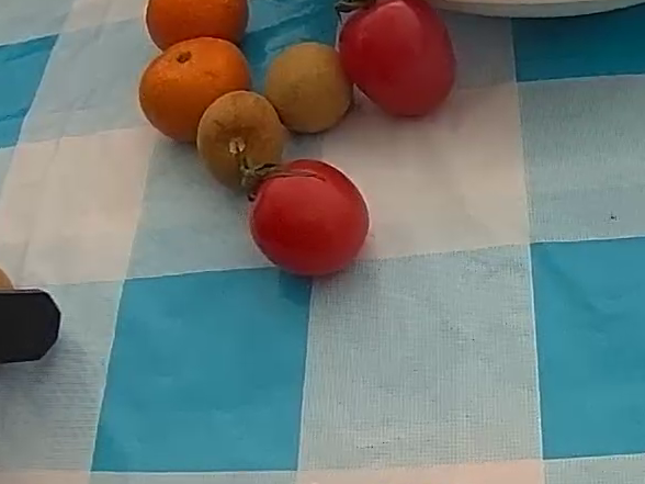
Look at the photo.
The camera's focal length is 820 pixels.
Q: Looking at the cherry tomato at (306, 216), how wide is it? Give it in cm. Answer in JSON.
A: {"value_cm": 3.0}
